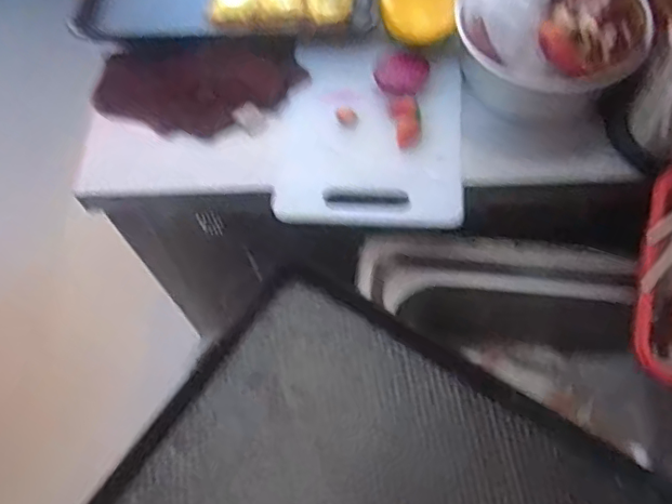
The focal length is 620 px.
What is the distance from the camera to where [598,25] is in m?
0.66

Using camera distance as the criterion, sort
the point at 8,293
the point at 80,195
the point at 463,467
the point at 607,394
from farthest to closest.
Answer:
the point at 8,293 > the point at 607,394 > the point at 80,195 > the point at 463,467

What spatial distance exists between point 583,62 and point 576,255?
22.0 centimetres

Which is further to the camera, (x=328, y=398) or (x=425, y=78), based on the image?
(x=425, y=78)

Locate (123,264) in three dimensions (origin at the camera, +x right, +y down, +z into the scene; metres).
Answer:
(-0.598, 0.035, 1.744)

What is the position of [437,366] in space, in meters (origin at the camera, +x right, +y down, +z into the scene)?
(0.112, 0.126, 0.681)

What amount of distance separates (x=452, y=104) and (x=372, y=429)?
1.255ft

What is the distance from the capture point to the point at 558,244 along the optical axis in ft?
2.41

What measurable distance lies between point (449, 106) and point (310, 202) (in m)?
0.20

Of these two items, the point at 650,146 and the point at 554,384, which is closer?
the point at 650,146

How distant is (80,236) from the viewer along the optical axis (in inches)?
68.57

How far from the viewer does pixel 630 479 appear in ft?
2.08

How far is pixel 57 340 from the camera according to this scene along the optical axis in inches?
66.28

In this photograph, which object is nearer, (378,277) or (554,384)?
(378,277)

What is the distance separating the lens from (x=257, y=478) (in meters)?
0.64

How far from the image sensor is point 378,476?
2.101ft

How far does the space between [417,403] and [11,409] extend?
4.439 ft

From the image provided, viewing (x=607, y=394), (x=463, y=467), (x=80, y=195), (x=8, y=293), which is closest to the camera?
(x=463, y=467)

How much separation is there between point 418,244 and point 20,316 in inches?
52.91

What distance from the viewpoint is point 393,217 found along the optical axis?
68.4 centimetres

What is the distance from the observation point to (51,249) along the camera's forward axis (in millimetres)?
1717

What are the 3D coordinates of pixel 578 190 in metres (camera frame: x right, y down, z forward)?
(0.277, -0.070, 0.706)

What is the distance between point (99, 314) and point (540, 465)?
1.38 meters
